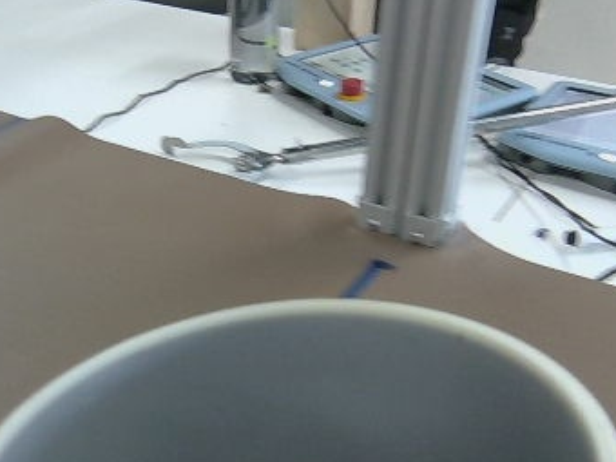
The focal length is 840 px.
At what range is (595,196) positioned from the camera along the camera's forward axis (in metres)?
0.892

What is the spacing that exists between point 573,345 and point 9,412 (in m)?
0.329

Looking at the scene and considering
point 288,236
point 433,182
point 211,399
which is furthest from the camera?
point 288,236

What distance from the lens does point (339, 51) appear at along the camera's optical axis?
1.193 meters

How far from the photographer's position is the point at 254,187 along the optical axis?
677 millimetres

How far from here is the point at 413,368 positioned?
14.2 cm

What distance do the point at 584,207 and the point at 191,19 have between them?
83.3cm

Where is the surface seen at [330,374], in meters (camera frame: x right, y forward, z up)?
(0.004, 0.147, -0.025)

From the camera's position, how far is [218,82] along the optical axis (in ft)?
3.875

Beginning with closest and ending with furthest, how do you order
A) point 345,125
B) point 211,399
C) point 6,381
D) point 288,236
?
point 211,399 < point 6,381 < point 288,236 < point 345,125

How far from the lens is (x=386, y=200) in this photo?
59.0 cm

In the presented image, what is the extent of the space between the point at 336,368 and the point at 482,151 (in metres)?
0.867

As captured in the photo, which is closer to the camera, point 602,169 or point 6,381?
point 6,381

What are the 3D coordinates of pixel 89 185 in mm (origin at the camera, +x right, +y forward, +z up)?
(-179, 675, 37)

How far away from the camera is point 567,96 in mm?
1057

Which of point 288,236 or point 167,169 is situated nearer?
point 288,236

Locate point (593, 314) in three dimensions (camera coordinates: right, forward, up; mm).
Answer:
(179, 543, -53)

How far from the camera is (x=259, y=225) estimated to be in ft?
2.055

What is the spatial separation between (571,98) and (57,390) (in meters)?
1.006

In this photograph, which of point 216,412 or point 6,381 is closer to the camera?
point 216,412

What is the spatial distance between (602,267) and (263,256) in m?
0.344

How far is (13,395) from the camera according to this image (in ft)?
1.484

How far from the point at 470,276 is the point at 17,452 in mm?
478
